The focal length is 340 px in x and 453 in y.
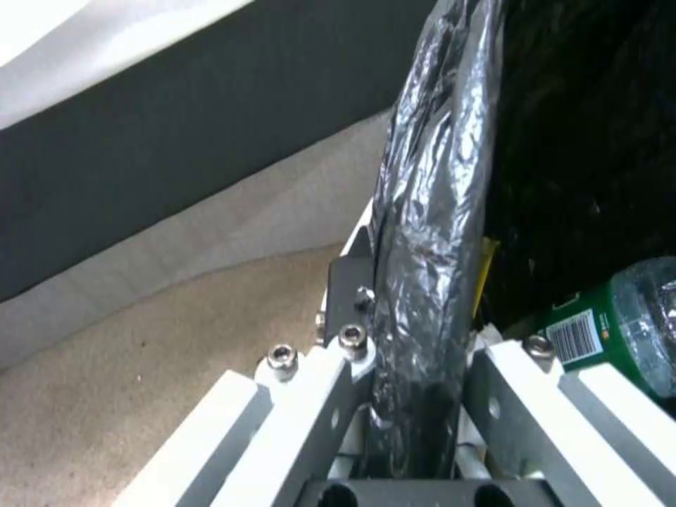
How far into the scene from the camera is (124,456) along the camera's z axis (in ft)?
1.370

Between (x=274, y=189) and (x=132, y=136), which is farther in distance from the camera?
(x=274, y=189)

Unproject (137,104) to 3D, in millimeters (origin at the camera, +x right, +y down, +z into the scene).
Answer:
(-155, -88, 266)

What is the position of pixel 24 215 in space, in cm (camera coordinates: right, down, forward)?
(-26.2, -2.4, 28.5)

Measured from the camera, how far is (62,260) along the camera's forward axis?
1.071ft

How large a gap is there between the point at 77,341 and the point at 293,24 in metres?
0.501

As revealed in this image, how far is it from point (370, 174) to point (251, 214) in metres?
0.163

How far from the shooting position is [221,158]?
0.322 meters

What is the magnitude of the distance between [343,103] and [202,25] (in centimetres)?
13.8

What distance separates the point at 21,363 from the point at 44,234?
348mm

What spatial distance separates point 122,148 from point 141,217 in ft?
0.203

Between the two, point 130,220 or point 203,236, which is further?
point 203,236

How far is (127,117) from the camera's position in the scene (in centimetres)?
26.9

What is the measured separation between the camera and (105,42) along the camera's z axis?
0.227 m

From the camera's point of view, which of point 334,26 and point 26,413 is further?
point 26,413

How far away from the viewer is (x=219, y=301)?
500 millimetres

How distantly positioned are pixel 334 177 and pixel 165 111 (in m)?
0.197

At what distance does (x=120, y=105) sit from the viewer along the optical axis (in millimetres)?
262

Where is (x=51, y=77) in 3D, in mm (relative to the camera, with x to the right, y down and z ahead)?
(-188, -88, 224)

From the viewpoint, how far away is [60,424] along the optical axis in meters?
0.459

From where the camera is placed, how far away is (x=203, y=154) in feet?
1.029
